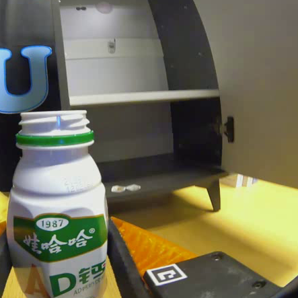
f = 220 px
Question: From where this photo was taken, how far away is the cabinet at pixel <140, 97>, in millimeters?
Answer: ~384 mm

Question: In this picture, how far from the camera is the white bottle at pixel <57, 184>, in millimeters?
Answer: ~92 mm

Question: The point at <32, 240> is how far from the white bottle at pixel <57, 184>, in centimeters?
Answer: ~3.6 cm

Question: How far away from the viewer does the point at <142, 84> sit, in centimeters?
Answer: ~68.2 cm

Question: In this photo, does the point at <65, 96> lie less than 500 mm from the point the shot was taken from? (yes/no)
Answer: Yes

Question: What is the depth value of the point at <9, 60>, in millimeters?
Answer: ~616 mm

